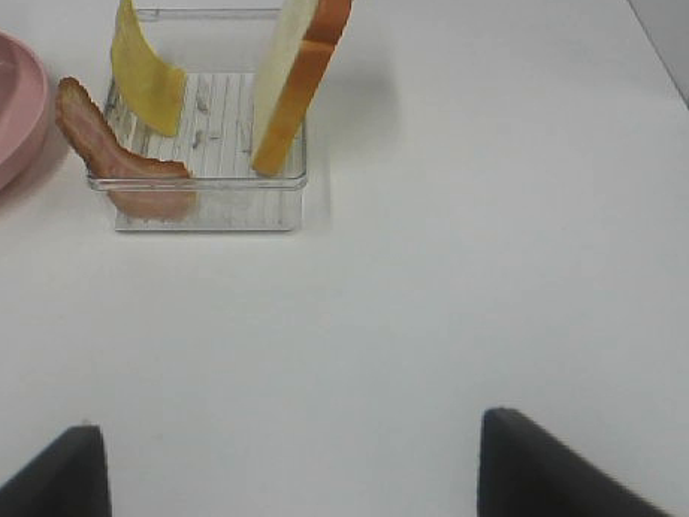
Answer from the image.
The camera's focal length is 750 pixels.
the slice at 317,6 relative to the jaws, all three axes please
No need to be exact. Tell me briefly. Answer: 1 in to the right, 2 in up and 13 in forward to get there.
